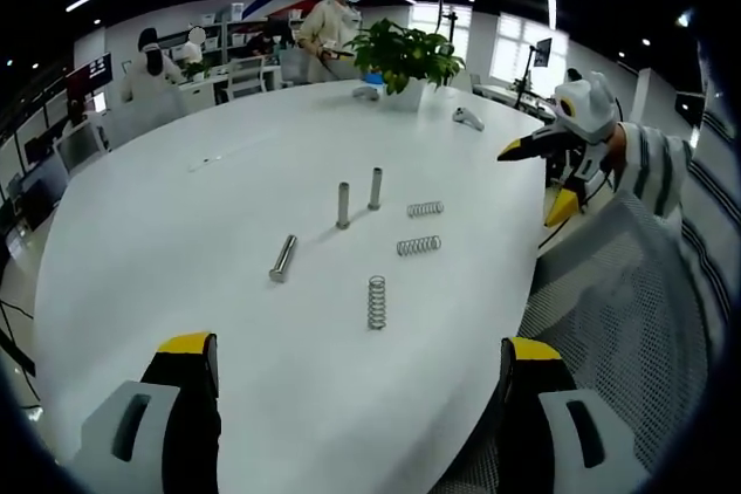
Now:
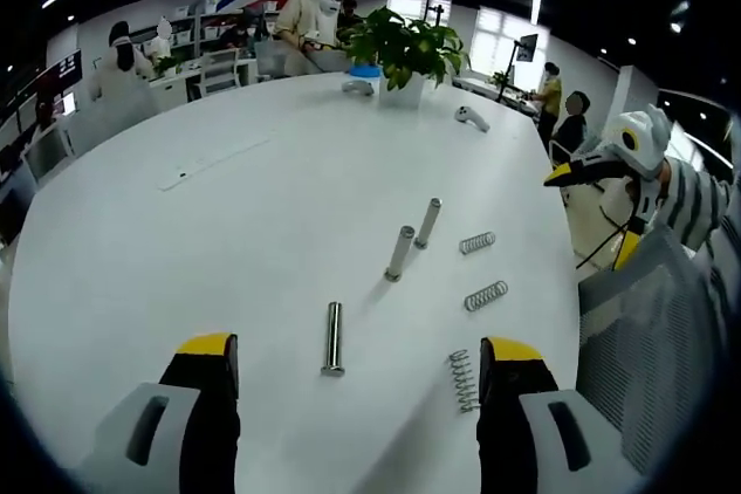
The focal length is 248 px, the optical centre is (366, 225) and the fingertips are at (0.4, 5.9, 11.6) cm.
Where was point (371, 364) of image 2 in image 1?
[308, 281]
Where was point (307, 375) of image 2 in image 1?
[260, 284]
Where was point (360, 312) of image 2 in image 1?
[309, 247]
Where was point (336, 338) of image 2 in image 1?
[286, 256]
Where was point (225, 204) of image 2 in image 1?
[233, 182]
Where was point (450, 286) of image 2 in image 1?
[389, 237]
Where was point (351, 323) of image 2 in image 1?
[301, 252]
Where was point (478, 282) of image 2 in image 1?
[414, 235]
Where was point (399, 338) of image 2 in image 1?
[334, 265]
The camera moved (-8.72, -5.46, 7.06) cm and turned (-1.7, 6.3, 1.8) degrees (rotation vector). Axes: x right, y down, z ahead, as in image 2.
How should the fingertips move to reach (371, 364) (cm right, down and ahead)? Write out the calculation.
Same point in image 1: (308, 281)
Lens distortion: significant, but it mostly cancels in the depth
With the camera's turn undone = (308, 281) rotated by (1.7, -6.3, -1.8) degrees = (281, 277)
Disparity in x = 281 - 371 = -90 px
Pixels from centre = 281 - 366 = -85 px
Depth = (focal length * move right - pixels from centre * move ahead) / disparity = (248 * (-8.72) - (-85) * 7.06) / (-90) = (-2162.56 - (-600.1)) / (-90) = -1562.46 / (-90) = 17.4 cm
Right of the camera ≈ 0.4 cm
Down from the camera ≈ 11.0 cm
From the fingertips = (right, down, depth) - fingertips = (0.4, 11.0, 17.4) - (0.4, 5.9, 11.6) = (0.0, 5.1, 5.8) cm
If I closed now, would that point be between the fingertips? no
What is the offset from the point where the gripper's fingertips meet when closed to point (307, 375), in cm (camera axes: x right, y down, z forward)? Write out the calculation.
Same point in image 1: (260, 284)
Lens distortion: too large to triangulate
Depth ≈ 15.1 cm
Right of the camera ≈ -4.2 cm
Down from the camera ≈ 10.7 cm
From the fingertips = (right, down, depth) - fingertips = (-4.2, 10.7, 15.1) - (0.4, 5.9, 11.6) = (-4.6, 4.8, 3.5) cm
If I closed now, would that point be between the fingertips? no
